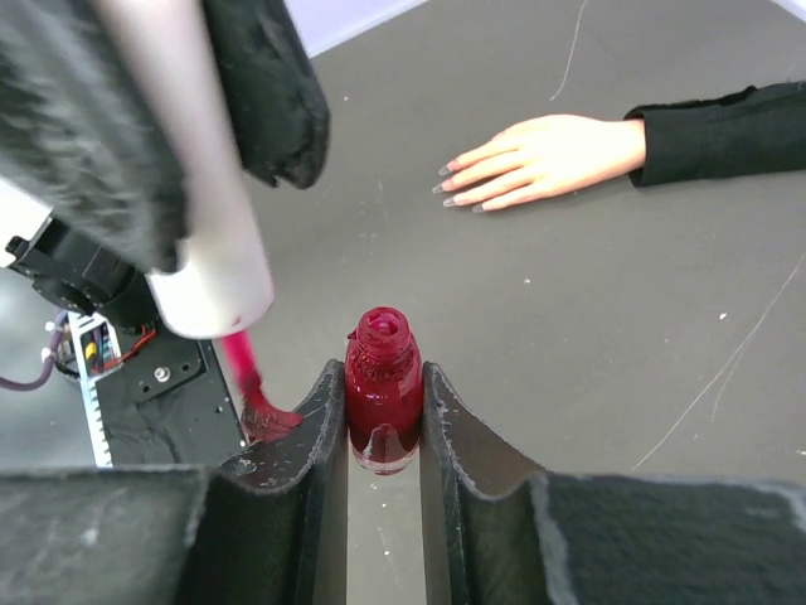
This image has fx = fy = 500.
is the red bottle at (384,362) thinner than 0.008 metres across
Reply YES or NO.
NO.
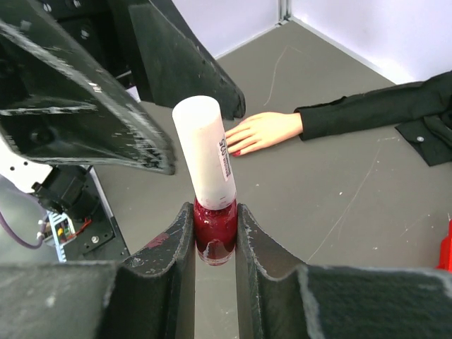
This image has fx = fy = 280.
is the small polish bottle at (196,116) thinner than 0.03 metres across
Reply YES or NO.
YES.
